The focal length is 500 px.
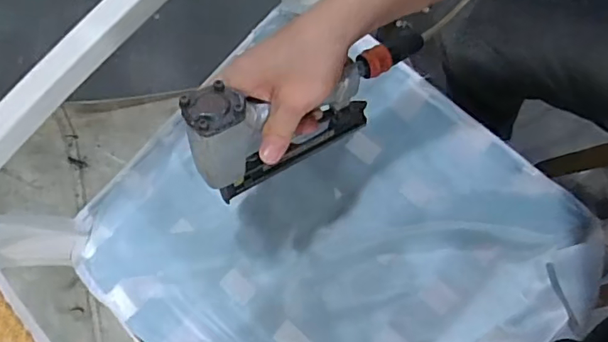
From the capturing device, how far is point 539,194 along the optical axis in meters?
0.585

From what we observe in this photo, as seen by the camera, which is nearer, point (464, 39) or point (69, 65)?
point (69, 65)

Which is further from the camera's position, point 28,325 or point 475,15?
point 475,15

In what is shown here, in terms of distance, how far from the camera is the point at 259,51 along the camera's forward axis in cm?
40.3

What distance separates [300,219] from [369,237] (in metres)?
0.085

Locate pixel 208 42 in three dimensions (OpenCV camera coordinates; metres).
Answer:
(-0.200, -0.269, 1.050)

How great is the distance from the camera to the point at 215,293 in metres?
0.578

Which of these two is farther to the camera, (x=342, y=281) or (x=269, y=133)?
(x=342, y=281)

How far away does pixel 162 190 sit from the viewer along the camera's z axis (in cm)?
61.2

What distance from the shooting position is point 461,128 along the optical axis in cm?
61.7

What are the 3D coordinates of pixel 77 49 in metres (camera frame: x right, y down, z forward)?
(-0.210, -0.112, 0.466)

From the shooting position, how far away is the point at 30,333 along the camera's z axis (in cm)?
41.2

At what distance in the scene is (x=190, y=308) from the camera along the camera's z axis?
0.578 m

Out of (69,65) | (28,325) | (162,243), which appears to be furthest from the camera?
(162,243)

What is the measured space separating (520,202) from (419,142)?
0.135m

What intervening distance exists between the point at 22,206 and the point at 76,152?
0.509ft

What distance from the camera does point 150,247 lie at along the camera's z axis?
597mm

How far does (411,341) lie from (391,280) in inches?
2.71

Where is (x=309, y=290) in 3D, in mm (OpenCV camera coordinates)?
(6, 138, 584)

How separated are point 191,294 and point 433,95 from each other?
1.240 ft

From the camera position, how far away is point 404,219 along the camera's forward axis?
0.599m

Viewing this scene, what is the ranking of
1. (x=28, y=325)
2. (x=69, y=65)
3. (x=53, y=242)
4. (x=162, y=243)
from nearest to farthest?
(x=28, y=325), (x=69, y=65), (x=53, y=242), (x=162, y=243)

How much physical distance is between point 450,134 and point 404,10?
23.0cm
